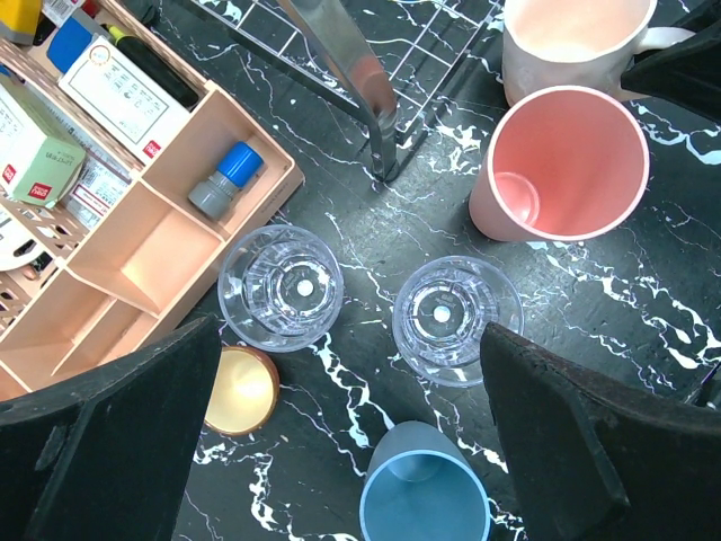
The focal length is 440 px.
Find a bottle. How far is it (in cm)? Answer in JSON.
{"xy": [214, 194], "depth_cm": 35.6}
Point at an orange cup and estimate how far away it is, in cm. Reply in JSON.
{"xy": [564, 169], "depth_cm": 31.4}
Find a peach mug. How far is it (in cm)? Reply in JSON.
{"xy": [559, 42], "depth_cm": 33.3}
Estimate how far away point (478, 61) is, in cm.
37.5
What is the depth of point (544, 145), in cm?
30.4
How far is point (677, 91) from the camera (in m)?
0.272
